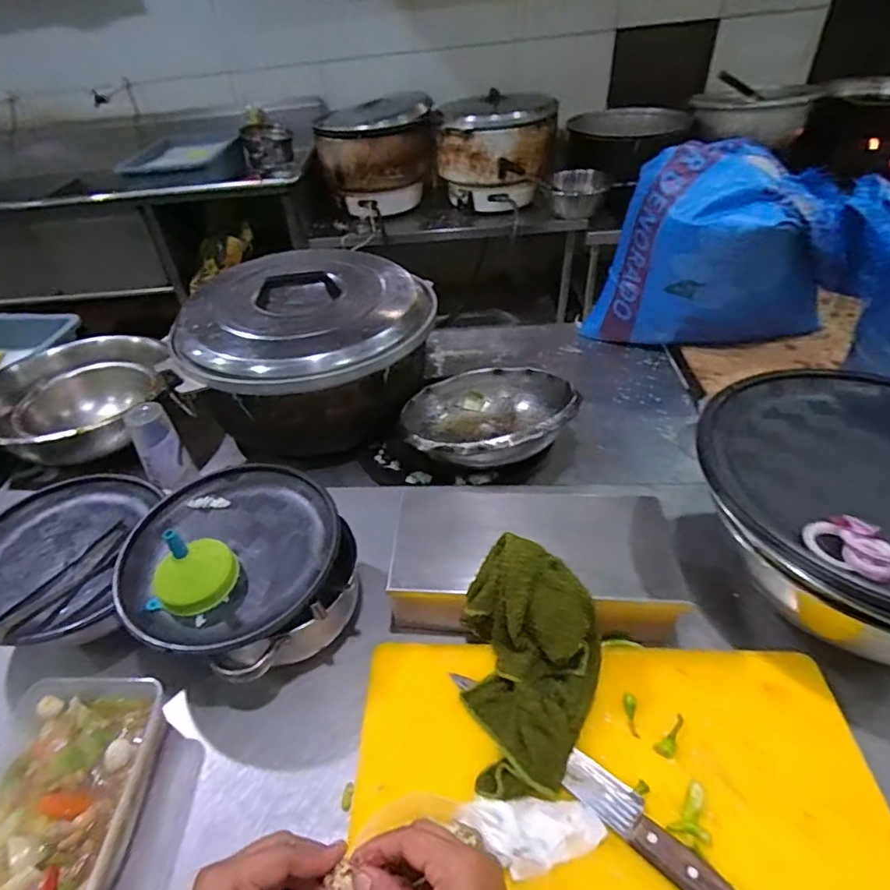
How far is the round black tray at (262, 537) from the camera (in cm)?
64.0
